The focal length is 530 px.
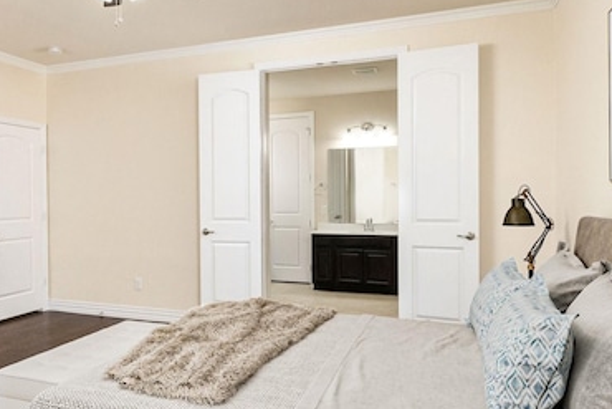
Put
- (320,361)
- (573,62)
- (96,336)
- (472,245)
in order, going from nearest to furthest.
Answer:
1. (320,361)
2. (96,336)
3. (573,62)
4. (472,245)

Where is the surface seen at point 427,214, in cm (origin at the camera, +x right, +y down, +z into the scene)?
(92, 8, 428)

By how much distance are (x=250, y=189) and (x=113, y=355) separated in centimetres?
245

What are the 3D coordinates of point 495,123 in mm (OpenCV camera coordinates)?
(1416, -616, 4311)

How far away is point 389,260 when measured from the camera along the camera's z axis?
671 centimetres

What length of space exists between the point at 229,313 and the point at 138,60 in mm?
3371

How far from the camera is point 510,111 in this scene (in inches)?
169

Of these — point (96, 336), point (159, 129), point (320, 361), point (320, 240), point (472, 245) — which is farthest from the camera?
point (320, 240)

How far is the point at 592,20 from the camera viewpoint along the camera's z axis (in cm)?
305

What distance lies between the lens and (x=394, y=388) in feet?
5.95

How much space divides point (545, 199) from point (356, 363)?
2729 mm

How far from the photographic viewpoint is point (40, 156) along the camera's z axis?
531 cm

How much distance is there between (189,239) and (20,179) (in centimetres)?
187

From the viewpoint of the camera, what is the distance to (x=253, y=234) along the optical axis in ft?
15.2

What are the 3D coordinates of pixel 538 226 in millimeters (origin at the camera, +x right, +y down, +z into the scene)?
(1686, 163, 4205)

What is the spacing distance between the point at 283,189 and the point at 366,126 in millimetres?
1432

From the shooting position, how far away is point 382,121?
24.5 feet

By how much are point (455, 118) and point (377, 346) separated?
2427 mm

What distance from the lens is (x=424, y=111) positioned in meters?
4.28

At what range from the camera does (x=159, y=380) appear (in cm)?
177

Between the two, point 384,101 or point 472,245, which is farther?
point 384,101

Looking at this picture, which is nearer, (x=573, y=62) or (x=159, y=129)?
(x=573, y=62)

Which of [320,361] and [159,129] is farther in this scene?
[159,129]
